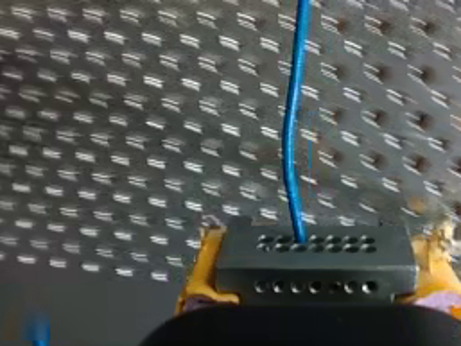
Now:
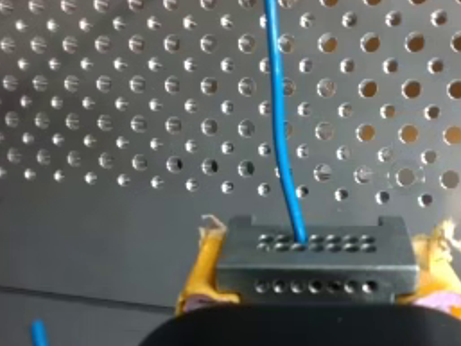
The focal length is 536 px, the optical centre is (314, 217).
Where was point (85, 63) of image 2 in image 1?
out of view
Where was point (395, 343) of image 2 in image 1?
on the gripper
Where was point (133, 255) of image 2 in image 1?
out of view
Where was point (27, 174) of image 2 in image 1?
out of view
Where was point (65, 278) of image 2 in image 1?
out of view
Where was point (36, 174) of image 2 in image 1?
out of view
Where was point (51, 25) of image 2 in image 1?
out of view
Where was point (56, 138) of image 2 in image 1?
out of view
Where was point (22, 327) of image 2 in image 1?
out of view
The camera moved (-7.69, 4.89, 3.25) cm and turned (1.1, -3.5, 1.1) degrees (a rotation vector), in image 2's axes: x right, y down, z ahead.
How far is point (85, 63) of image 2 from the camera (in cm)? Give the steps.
Match in image 1: out of view, so can't triangulate
Depth ≈ 28.7 cm
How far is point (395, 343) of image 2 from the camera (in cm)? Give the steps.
Match in image 1: it moves with the camera, so can't triangulate
Depth ≈ 8.0 cm
